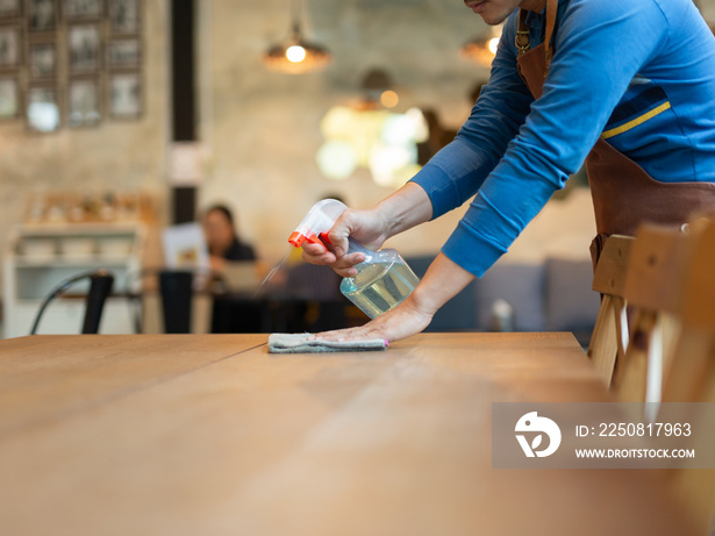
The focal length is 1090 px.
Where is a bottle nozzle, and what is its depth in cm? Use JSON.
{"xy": [317, 223], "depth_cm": 182.4}
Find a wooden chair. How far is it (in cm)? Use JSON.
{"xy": [652, 311], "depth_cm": 141.2}
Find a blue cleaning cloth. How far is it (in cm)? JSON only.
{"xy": [319, 344], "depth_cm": 167.4}
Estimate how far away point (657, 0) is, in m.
1.651
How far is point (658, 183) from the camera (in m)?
1.760
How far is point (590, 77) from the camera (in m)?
1.598
